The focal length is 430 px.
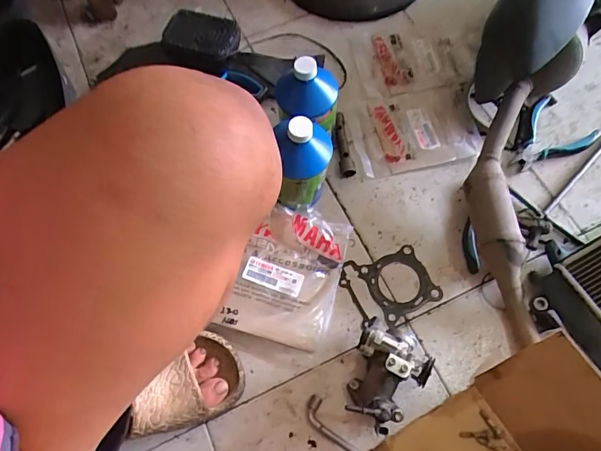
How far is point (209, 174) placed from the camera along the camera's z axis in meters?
0.197

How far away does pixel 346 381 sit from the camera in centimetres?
57.4

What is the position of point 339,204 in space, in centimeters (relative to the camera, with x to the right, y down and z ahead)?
(6.2, -3.3, 68.0)

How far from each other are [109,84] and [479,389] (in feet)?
1.806

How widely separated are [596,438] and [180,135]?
555 millimetres

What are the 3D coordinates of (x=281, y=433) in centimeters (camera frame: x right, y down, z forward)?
(-2.4, 26.6, 55.3)

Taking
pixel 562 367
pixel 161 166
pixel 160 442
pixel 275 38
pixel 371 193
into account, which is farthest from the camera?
pixel 275 38

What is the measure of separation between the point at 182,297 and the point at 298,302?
1.295 feet

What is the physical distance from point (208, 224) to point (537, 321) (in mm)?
587

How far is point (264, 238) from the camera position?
0.623 m

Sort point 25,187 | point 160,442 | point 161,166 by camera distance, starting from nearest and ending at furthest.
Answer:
point 161,166 → point 25,187 → point 160,442

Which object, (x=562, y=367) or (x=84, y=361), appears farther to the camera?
(x=562, y=367)

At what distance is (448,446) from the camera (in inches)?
21.22

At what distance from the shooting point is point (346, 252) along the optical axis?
64.1cm

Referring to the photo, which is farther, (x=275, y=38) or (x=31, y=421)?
(x=275, y=38)

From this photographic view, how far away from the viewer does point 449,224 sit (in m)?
0.668

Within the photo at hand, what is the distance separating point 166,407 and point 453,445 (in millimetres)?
354

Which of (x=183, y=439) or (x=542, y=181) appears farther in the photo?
(x=542, y=181)

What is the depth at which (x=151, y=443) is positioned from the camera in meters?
0.553

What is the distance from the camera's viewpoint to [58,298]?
206 mm

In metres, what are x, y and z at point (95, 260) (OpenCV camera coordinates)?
(-0.092, 0.016, 0.195)

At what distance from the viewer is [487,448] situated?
533mm

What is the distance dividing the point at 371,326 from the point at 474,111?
1.557 ft
